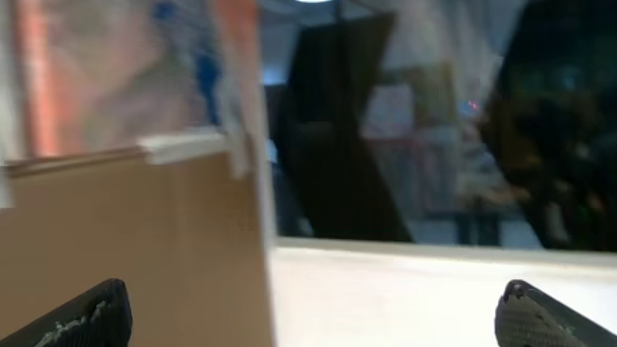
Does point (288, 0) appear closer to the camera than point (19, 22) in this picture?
no

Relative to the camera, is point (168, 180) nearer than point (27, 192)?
no

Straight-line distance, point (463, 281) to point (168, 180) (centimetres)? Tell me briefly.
As the crow flies, point (463, 281) to point (168, 180) is 50.9 centimetres.

